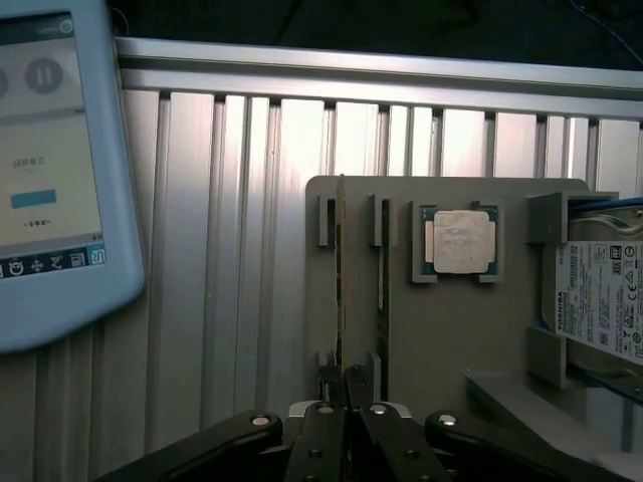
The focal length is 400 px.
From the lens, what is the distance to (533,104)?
0.964 feet

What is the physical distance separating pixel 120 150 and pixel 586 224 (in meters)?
0.29

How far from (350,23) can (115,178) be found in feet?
3.36

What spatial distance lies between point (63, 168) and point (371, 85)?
0.22 metres

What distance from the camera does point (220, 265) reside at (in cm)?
28.5

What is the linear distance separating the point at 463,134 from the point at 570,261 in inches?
4.52

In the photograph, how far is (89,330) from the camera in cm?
28.2

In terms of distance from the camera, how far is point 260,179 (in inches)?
11.26

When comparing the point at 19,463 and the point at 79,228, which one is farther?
the point at 19,463

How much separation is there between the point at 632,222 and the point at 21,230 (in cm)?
35.5

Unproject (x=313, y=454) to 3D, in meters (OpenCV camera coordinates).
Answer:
(-0.001, 0.045, 0.085)

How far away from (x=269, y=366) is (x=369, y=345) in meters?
0.07

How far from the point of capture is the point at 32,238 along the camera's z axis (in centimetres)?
24.9

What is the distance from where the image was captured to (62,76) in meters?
0.25

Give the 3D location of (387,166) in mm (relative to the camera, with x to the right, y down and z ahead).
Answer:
(49, -58, 289)

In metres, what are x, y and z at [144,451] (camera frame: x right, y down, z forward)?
(-0.127, 0.148, 0.283)

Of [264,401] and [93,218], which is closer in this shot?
[93,218]

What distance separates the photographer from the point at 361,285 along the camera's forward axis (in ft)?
0.92

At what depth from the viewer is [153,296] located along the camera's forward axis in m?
0.28

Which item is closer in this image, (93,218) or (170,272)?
(93,218)

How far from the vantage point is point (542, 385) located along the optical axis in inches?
11.26
